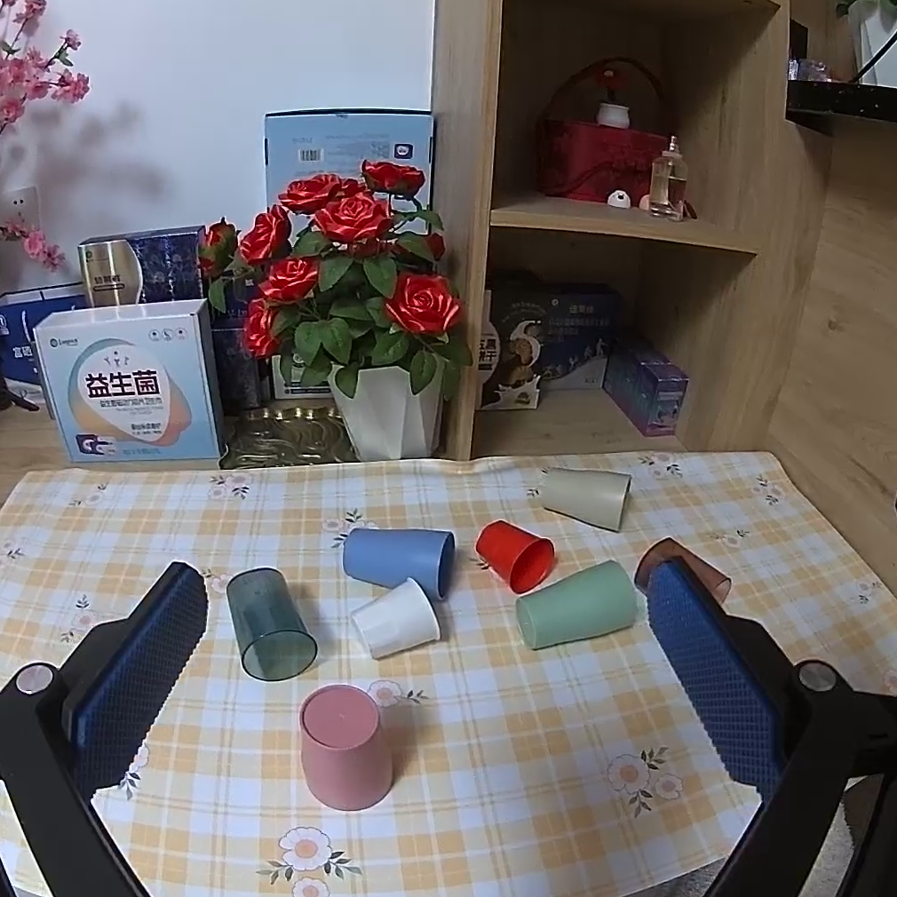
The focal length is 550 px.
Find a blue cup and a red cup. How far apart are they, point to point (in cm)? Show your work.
Blue cup: at (375, 555), depth ~ 53.8 cm
Red cup: at (518, 555), depth ~ 53.7 cm
Difference across the image ~ 14.5 cm
Depth difference = 53.8 - 53.7 = 0.1 cm
Distance = sqrt(difference across the image**2 + depth difference**2) = sqrt(14.5**2 + 0.1**2) = 14.5 cm
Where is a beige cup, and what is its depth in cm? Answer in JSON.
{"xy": [592, 496], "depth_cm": 63.9}
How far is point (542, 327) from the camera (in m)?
0.91
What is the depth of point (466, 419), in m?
0.73
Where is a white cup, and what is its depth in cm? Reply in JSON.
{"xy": [400, 620], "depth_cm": 46.5}
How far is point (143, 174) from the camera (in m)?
0.84
